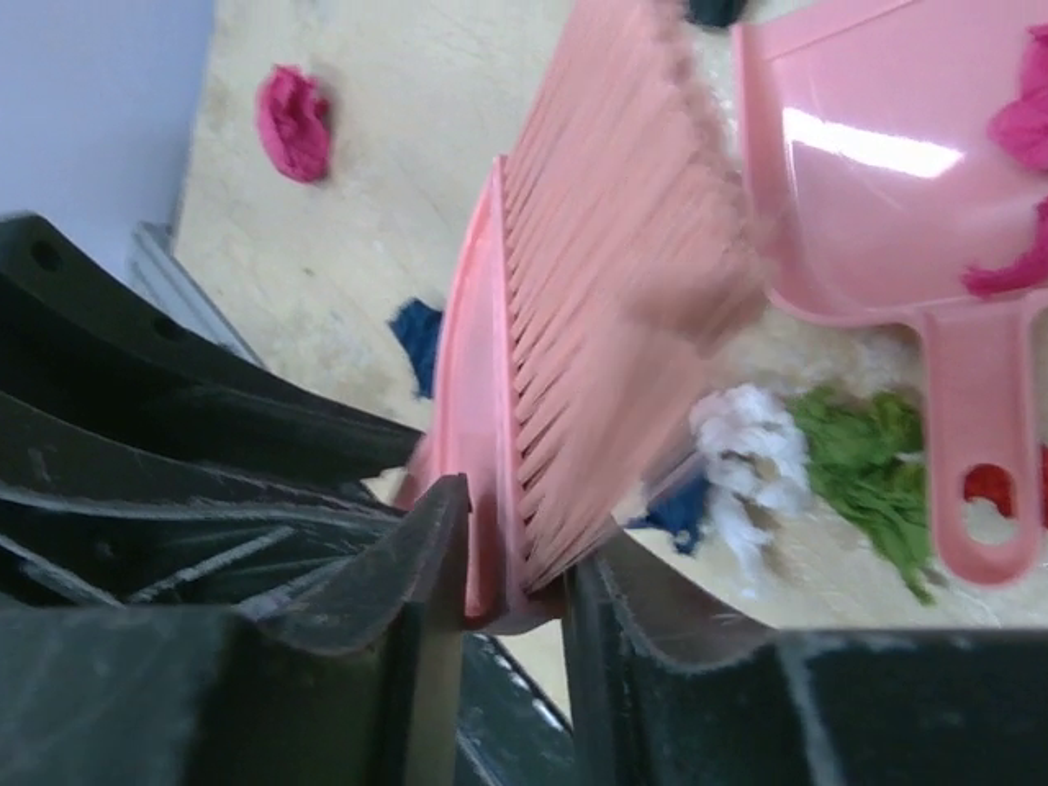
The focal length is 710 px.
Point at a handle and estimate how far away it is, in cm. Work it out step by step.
Location: (981, 388)
Opposite edges: (975, 305), (990, 583)
Apparent size = √((990 − 975)² + (583 − 305)²) = 278 px
Actual size ≈ 8.2 cm
Distance from the camera = focal length × actual size / apparent size = 710 × 8.2 / 278 = 20.9 cm
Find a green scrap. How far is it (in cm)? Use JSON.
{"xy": [865, 438], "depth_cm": 24.2}
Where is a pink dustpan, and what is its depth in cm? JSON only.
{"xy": [894, 195], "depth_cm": 24.5}
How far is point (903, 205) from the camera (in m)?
0.244
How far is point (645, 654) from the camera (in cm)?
6.1
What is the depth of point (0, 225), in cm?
16.2
